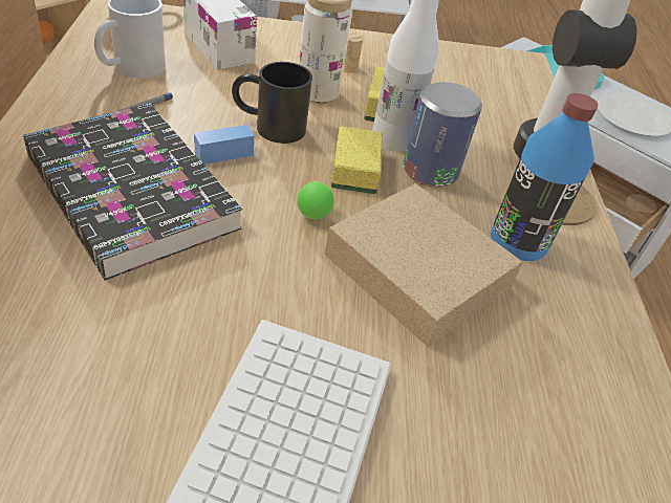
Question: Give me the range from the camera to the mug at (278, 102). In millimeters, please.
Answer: Roughly 806 millimetres

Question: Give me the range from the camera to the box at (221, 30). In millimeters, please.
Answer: Roughly 920 millimetres

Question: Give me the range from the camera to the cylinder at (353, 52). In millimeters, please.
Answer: Roughly 979 millimetres

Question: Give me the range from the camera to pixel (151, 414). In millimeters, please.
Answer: Roughly 547 millimetres

